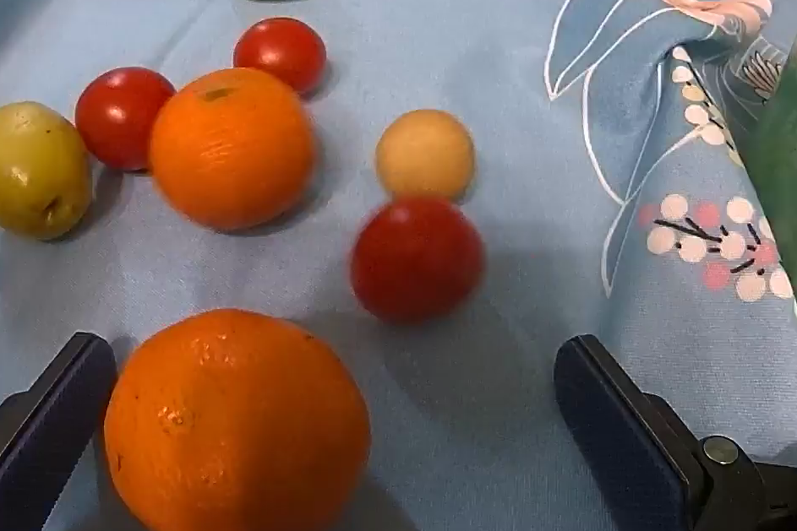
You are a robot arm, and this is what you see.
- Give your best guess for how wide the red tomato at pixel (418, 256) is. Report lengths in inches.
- 1.2 inches
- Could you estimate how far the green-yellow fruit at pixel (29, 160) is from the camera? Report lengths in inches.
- 4.5 inches
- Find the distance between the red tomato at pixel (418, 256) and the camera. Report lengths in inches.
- 4.3 inches
